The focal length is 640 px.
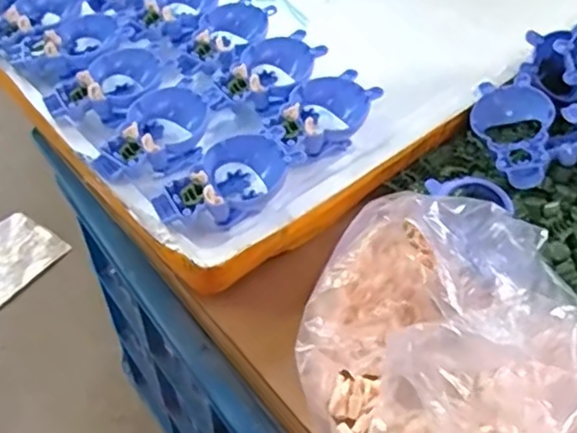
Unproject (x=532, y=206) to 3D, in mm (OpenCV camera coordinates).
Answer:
(176, -7, 468)

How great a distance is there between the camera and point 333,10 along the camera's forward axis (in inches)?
24.85

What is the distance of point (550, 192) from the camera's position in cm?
48.2

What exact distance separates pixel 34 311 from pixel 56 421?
196 millimetres

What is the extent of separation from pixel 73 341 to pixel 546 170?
694 millimetres

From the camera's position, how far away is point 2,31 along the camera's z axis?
21.89 inches

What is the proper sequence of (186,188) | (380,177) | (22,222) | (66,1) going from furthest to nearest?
1. (22,222)
2. (66,1)
3. (380,177)
4. (186,188)

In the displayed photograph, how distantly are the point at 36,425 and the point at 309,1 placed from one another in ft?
2.07

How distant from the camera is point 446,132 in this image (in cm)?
51.7

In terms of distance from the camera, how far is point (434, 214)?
37.1cm

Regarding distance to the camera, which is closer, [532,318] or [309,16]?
[532,318]

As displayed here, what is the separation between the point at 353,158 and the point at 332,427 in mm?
222

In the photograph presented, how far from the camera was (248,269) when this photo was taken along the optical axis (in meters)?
0.43

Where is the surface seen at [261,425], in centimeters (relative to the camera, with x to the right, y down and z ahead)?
(-1.7, 13.2, 40.4)

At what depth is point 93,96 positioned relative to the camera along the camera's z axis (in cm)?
49.7

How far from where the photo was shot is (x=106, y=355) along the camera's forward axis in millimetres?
892

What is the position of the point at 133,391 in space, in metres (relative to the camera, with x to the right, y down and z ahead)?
(-0.211, 0.239, 0.867)

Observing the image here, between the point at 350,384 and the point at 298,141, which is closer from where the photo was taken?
the point at 350,384

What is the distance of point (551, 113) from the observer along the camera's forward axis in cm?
49.5

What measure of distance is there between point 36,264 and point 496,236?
2.781 ft

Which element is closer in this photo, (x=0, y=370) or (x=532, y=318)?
(x=532, y=318)

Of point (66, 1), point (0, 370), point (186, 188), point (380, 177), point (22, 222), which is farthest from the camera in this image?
point (22, 222)

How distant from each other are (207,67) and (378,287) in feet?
0.78
